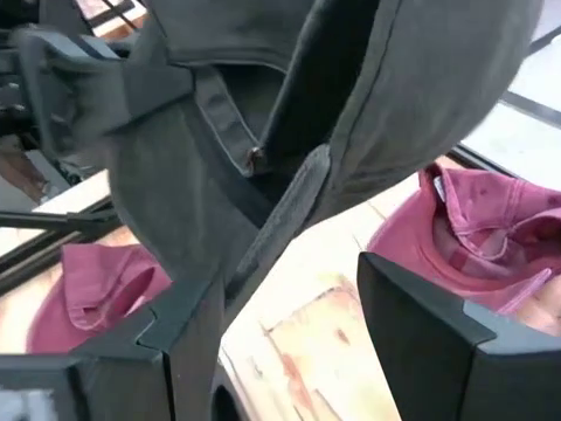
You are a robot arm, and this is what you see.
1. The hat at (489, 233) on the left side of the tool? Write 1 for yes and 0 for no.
0
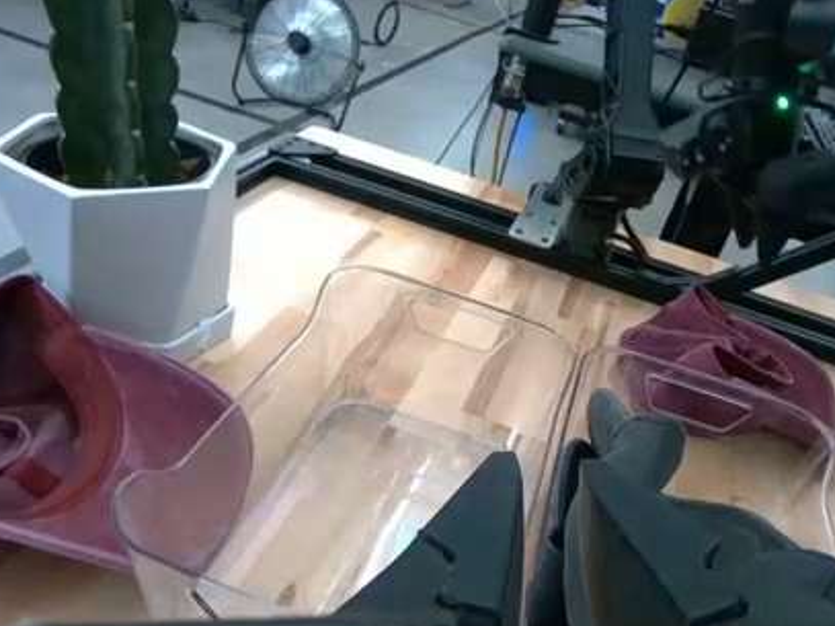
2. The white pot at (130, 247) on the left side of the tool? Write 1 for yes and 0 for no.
1
